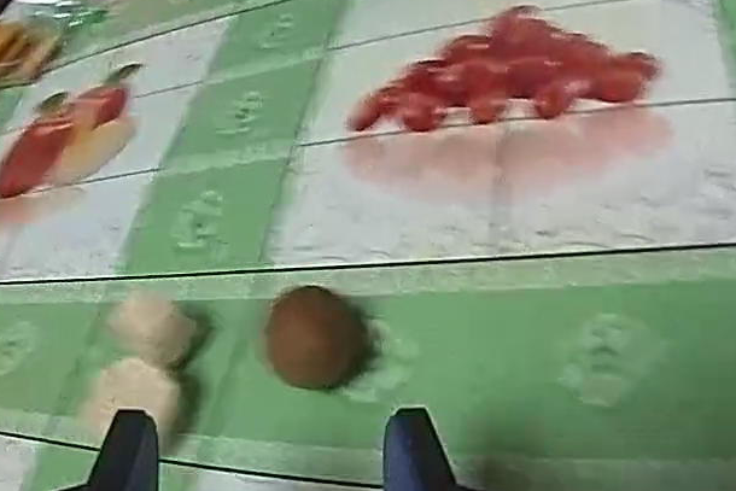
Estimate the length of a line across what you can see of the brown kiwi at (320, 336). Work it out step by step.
Real size ~ 2.5 cm
Endpoints: (320, 285), (320, 391)
Apparent size = 391 - 285 = 106 px
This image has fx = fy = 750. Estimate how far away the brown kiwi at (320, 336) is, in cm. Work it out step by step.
Distance = focal length * real size / apparent size = 750 * 2.5 / 106 = 17.7 cm
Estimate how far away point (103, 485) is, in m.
0.097
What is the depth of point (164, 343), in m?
0.195
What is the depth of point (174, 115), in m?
0.288
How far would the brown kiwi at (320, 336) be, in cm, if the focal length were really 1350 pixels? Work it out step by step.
Distance = focal length * real size / apparent size = 1350 * 2.5 / 106 = 31.8 cm
